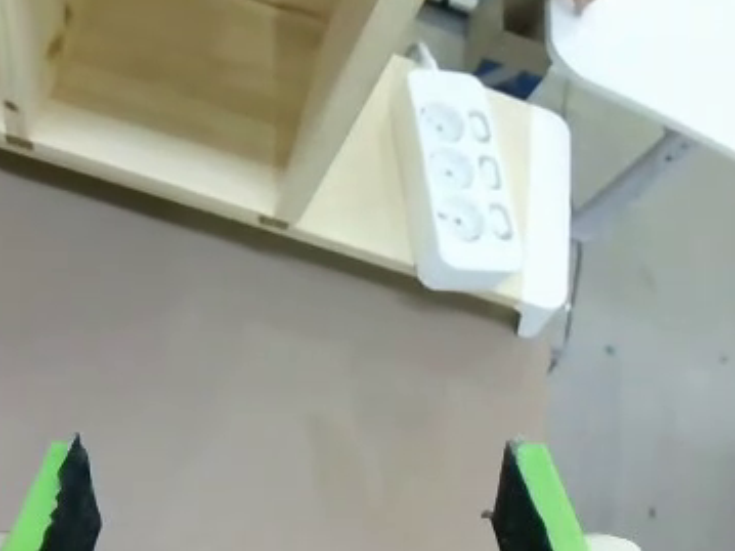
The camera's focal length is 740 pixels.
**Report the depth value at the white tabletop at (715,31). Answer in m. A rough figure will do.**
Estimated at 0.95 m.

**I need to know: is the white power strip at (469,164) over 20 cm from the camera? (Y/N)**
Y

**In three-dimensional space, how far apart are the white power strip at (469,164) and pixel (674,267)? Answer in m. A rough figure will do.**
Approximately 1.65 m.

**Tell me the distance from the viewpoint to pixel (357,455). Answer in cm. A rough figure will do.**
Approximately 54 cm.

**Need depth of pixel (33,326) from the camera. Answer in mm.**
Roughly 491 mm from the viewpoint.

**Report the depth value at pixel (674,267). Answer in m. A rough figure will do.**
2.00 m from the camera.

